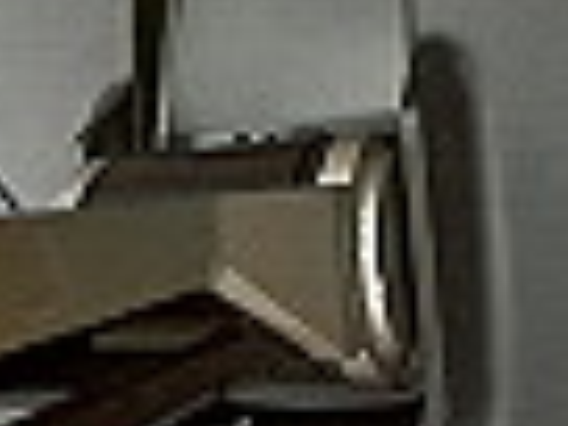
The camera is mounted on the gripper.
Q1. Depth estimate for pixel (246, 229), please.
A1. ~279mm.

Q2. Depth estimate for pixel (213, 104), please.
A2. ~508mm.

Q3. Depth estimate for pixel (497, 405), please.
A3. ~377mm.

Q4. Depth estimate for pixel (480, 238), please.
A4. ~381mm.

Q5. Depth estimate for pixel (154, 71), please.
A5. ~506mm.

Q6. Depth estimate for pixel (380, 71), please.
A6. ~434mm.

